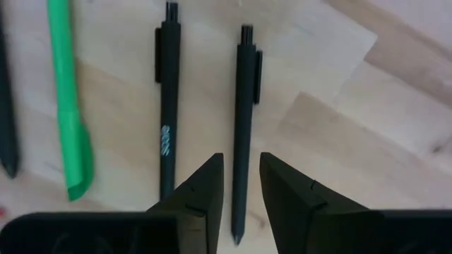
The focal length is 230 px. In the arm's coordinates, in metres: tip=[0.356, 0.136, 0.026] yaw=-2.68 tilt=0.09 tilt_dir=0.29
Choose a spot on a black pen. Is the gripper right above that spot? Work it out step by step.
Black pen: at (247, 74)
Spot straight below the gripper: (248, 141)
Error right in the picture ≈ -0.002 m
Error up in the picture ≈ 0.039 m
Picture right, in the arm's axes = (cos(yaw), sin(yaw)) = (cos(-2.68), sin(-2.68)) = (-0.895, -0.445)
Picture up, in the arm's axes = (-sin(yaw), cos(yaw)) = (0.445, -0.895)
Move = error right × picture right + error up × picture up = -0.002 × (-0.895, -0.445) + 0.039 × (0.445, -0.895) = (0.019, -0.034) m
New position = tip + move = (0.356, 0.136) + (0.019, -0.034) = (0.375, 0.102) m
Length of the move = √(0.019² + (-0.034)²) = 0.039 m
Lined up (within 0.02 m)? 0.039 ≥ 0.02, so no
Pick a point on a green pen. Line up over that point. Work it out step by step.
Green pen: at (74, 136)
Spot straight below the gripper: (248, 141)
Error right in the picture ≈ -0.105 m
Error up in the picture ≈ 0.002 m
Picture right, in the arm's axes = (cos(yaw), sin(yaw)) = (cos(-2.68), sin(-2.68)) = (-0.895, -0.445)
Picture up, in the arm's axes = (-sin(yaw), cos(yaw)) = (0.445, -0.895)
Move = error right × picture right + error up × picture up = -0.105 × (-0.895, -0.445) + 0.002 × (0.445, -0.895) = (0.095, 0.045) m
New position = tip + move = (0.356, 0.136) + (0.095, 0.045) = (0.451, 0.181) m
Length of the move = √(0.095² + 0.045²) = 0.105 m
Lined up already (within 0.02 m)? 0.105 ≥ 0.02, so no
